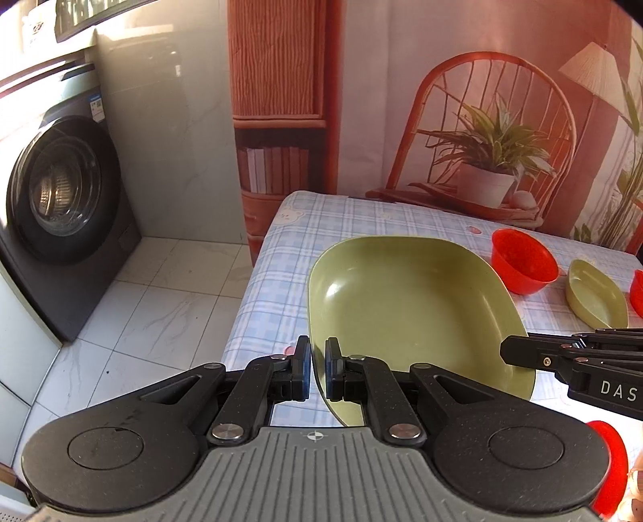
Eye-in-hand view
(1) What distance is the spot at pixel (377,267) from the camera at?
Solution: 202 mm
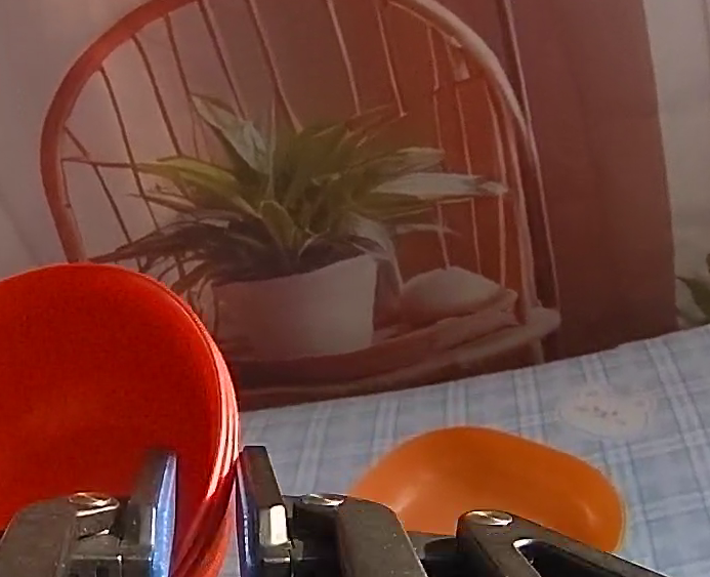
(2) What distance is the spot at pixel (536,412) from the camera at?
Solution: 501 mm
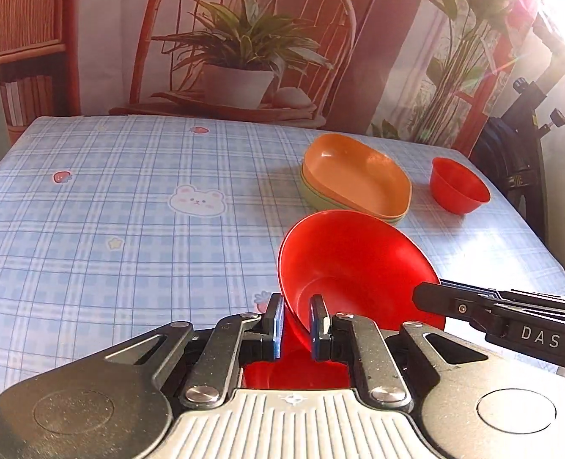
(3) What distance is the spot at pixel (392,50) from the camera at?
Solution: 563 mm
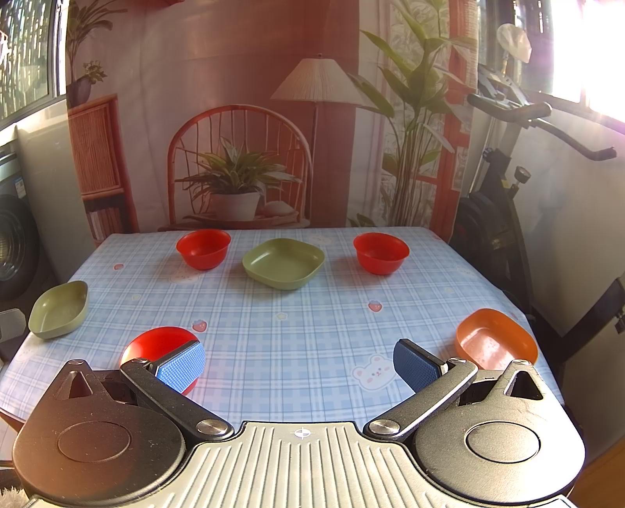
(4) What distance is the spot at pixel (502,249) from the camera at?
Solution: 754 mm
